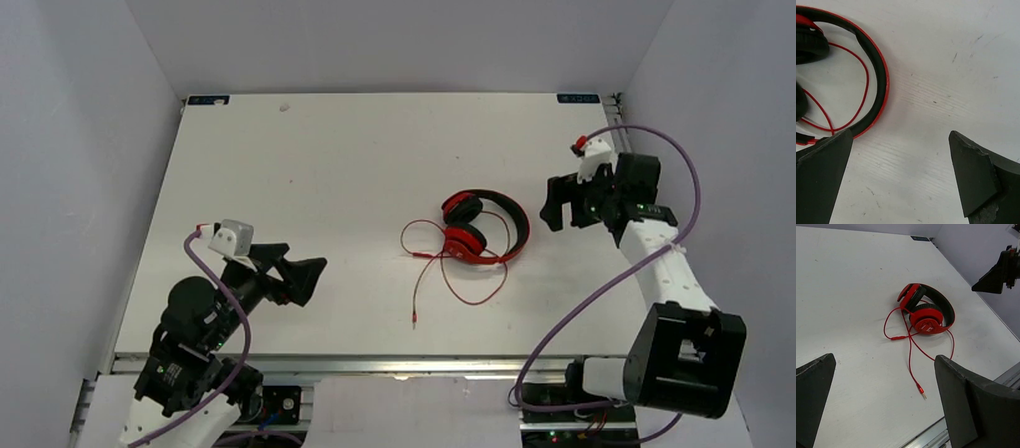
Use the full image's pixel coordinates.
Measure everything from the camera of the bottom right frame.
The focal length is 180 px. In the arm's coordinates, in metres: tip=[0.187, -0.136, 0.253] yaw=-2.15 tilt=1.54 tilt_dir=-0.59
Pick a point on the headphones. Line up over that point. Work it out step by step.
Headphones: pixel (929, 312)
Spot straight below the gripper: (839, 422)
Gap right in the image: about 0.163 m
Gap up in the image: about 0.253 m
Image right, in the arm's axes = (cos(yaw), sin(yaw)) = (cos(-2.15), sin(-2.15)) = (-0.547, -0.837)
Image up, in the arm's axes = (-sin(yaw), cos(yaw)) = (0.837, -0.547)
Move = gap right * image right + gap up * image up = 0.163 * (-0.547, -0.837) + 0.253 * (0.837, -0.547) = (0.123, -0.275) m
New position = tip + move = (0.187, -0.136) + (0.123, -0.275) = (0.310, -0.411) m
Distance to move = sqrt(0.123^2 + (-0.275)^2) = 0.301 m
Lined up to begin with (within 0.02 m)? 0.301 >= 0.02, so no
